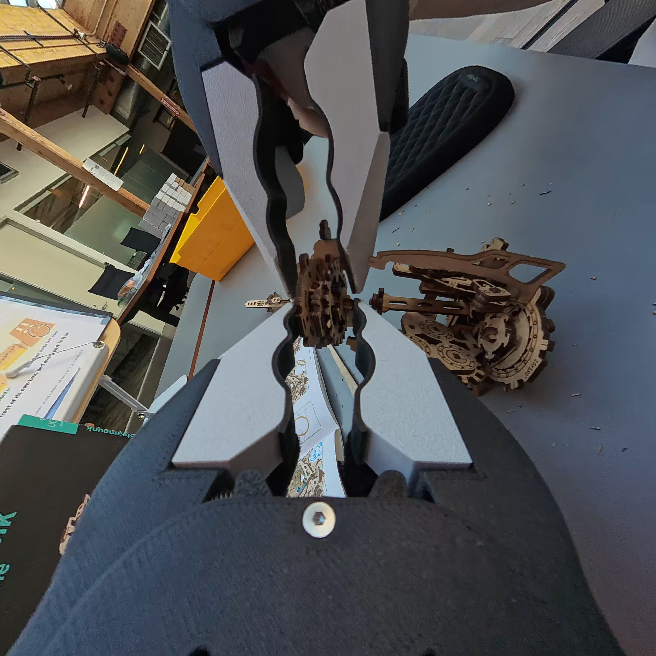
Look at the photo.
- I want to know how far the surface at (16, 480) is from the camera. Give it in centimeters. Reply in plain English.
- Relative to the camera, the surface at (16, 480) sits at a depth of 19.9 centimeters.
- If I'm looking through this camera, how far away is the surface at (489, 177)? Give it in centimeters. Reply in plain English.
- Seen from the camera, the surface at (489, 177) lies at a depth of 21.5 centimeters.
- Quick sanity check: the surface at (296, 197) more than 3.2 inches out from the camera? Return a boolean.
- True
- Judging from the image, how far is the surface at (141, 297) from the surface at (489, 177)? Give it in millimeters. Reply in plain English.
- The Euclidean distance from the surface at (141, 297) to the surface at (489, 177) measures 2545 millimeters.
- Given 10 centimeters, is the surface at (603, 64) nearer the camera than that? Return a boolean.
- False
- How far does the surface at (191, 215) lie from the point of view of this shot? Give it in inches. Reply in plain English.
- In camera coordinates, the surface at (191, 215) has a depth of 26.9 inches.
